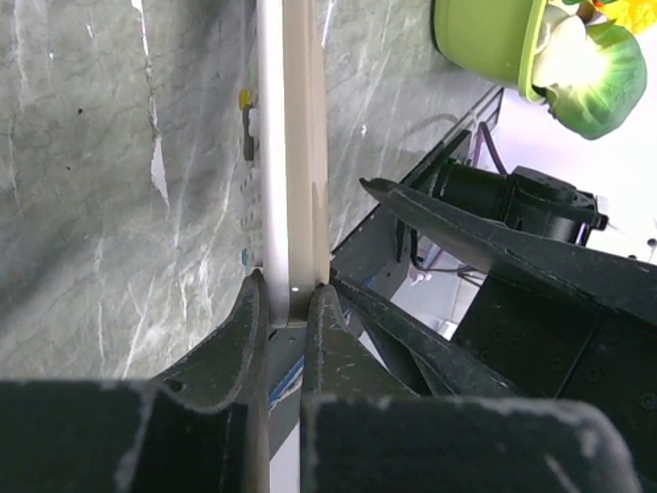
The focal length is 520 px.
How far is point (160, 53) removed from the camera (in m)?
0.163

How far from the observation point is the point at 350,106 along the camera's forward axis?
0.994ft

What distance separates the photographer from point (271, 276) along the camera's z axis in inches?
5.66

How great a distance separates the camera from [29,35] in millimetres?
124

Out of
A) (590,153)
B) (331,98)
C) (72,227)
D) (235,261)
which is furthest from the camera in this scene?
(590,153)

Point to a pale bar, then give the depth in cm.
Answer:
[291, 110], 14.5 cm

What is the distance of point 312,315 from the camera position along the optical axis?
0.114 meters

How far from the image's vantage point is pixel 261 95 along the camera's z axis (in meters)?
0.145

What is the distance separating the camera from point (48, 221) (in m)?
0.146

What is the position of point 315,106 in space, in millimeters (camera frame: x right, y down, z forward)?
(-4, -42, 153)

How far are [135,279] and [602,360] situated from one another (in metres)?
0.162

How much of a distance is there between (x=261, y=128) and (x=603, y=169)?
2.312ft

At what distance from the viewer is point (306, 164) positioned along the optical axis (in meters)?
0.147

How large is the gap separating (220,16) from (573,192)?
37.1cm

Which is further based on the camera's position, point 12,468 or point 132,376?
point 132,376

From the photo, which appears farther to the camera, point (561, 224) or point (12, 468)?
point (561, 224)

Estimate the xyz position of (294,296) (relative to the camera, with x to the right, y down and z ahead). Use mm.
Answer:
(-9, 13, 130)

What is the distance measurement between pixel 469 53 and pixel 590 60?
0.317ft
